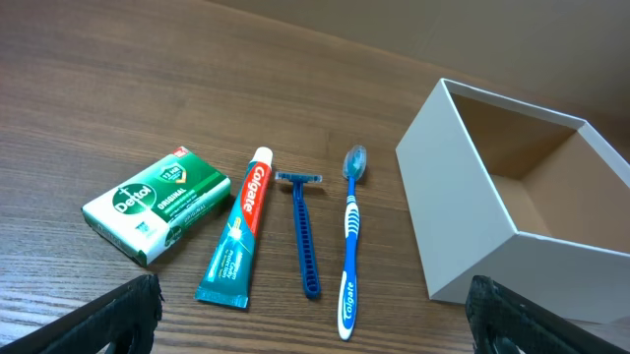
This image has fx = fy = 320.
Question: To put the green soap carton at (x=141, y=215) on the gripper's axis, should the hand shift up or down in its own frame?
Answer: down

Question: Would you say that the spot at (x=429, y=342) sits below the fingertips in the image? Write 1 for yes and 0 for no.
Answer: 1

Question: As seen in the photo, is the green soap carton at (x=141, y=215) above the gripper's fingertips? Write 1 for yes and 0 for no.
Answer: 1

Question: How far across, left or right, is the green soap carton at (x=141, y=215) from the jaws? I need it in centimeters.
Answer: 11.7 centimetres to the left

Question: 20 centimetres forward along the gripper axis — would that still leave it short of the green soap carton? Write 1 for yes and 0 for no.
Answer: 0

